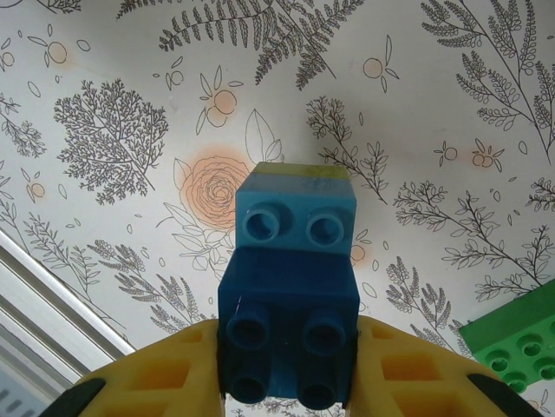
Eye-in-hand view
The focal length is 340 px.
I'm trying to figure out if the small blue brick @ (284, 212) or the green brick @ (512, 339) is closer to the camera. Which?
The small blue brick sits closer.
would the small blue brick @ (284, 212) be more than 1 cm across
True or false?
True
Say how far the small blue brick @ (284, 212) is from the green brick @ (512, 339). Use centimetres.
roughly 14.4 cm
